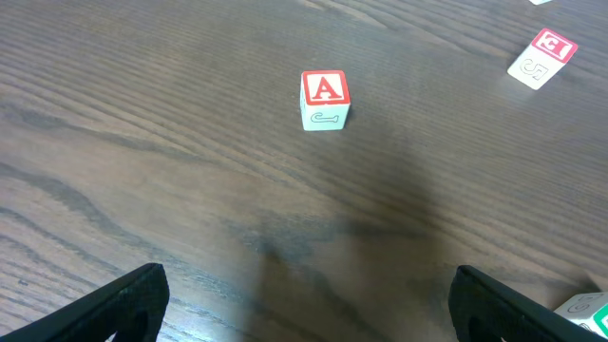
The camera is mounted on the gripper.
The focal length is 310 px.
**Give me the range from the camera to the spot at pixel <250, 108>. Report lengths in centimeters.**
I'd say 23.2 centimeters.

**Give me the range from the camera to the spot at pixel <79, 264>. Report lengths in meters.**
Around 0.177 meters.

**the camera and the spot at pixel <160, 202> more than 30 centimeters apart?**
no

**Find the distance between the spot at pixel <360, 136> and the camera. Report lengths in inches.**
9.0 inches from the camera.

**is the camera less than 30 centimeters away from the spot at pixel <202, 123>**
yes

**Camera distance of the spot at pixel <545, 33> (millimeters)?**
I'd say 246 millimeters.

